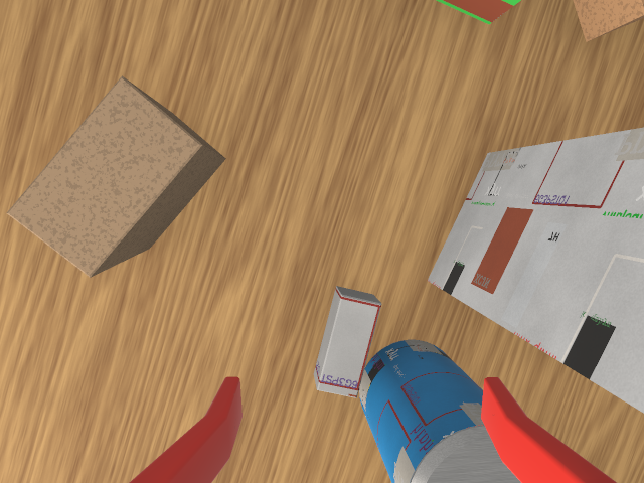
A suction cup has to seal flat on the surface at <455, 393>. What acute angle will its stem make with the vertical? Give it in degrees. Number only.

90

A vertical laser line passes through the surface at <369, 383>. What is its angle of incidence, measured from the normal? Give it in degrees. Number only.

90

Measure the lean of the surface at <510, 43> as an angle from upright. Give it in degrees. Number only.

90

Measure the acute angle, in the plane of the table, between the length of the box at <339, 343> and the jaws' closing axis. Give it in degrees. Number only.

75

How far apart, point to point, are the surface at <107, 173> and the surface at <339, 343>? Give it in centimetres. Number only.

16

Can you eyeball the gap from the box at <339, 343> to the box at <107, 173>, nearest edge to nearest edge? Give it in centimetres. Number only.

10

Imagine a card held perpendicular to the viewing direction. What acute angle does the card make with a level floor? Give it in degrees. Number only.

8

